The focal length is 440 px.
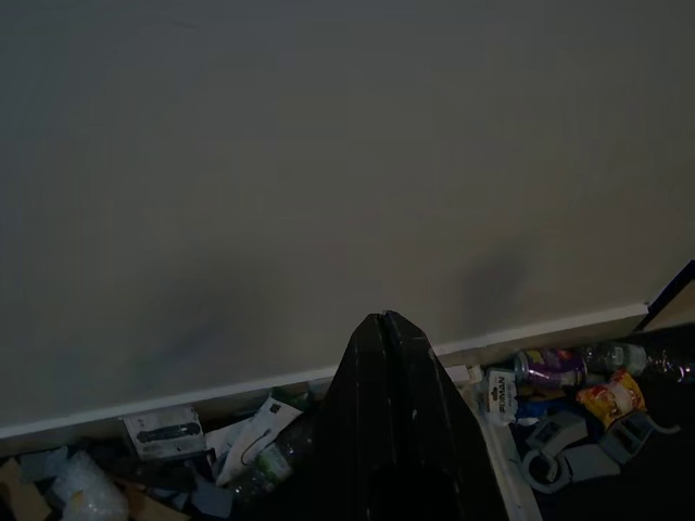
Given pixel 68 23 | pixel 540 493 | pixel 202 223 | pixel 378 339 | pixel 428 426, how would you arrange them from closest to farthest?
pixel 428 426 < pixel 378 339 < pixel 68 23 < pixel 202 223 < pixel 540 493

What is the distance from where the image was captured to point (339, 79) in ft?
0.74

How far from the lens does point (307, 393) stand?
1.529ft

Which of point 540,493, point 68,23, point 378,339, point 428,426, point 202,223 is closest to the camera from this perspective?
point 428,426

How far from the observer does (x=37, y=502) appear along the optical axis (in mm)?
426

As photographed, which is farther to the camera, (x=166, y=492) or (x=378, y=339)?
(x=166, y=492)

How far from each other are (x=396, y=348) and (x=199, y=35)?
18.0 cm

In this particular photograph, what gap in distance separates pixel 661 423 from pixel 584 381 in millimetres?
82

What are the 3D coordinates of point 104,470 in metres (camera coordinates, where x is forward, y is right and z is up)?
(0.436, -0.244, -0.211)

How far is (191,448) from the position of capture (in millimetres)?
448

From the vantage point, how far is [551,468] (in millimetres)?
419

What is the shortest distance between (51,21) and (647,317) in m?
0.60

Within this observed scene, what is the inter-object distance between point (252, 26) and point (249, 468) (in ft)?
1.27

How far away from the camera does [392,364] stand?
8.5 centimetres

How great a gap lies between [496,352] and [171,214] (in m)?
0.37

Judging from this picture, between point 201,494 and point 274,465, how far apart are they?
7.3cm

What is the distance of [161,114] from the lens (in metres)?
0.22

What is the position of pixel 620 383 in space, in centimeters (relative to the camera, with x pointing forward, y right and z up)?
(45.5, 27.8, -13.0)

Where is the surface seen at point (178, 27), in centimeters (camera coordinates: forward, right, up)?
(19.5, -7.6, 10.2)

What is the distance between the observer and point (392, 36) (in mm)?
215

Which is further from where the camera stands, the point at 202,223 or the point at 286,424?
the point at 286,424

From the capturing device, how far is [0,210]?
0.807 ft

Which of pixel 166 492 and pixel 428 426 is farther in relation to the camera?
pixel 166 492
